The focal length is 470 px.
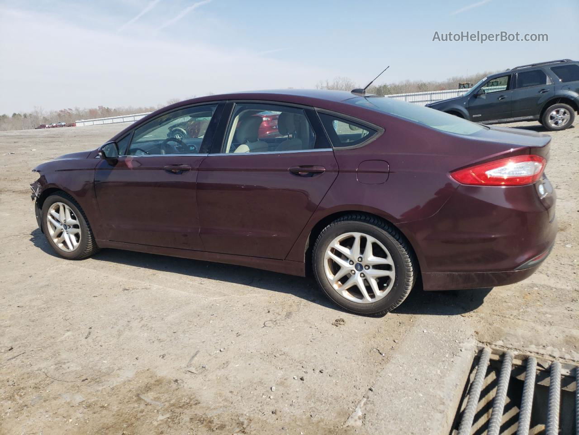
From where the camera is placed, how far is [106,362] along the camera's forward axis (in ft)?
9.93

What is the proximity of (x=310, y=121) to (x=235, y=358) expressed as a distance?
5.94 ft

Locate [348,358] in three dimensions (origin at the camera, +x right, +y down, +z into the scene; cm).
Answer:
(38, 89, 296)

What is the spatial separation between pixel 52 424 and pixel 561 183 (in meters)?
7.18

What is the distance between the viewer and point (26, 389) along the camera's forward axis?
276 cm

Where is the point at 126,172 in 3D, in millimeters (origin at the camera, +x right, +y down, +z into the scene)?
(-1518, -415, 4359)

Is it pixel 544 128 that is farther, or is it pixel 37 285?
pixel 544 128

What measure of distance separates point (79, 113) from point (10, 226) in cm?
7786

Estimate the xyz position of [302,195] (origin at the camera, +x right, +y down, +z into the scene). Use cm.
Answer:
(10, -16, 349)

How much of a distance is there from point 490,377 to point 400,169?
1455 mm

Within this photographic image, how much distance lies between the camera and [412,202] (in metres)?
3.12

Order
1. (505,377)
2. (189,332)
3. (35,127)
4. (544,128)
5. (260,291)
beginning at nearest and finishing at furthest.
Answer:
(505,377) < (189,332) < (260,291) < (544,128) < (35,127)

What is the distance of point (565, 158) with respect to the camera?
8.83 metres

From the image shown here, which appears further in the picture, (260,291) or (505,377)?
(260,291)

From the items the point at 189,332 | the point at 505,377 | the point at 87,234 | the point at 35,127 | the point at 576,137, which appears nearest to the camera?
the point at 505,377

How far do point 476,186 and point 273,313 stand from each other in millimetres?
1726

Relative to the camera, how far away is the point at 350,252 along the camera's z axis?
3.41 meters

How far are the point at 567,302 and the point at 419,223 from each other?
4.59 ft

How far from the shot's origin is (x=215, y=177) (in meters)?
3.85

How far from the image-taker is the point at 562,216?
5484 millimetres

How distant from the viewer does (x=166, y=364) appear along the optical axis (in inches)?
117

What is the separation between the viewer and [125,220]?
4.46 meters

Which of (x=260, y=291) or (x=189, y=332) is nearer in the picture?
(x=189, y=332)
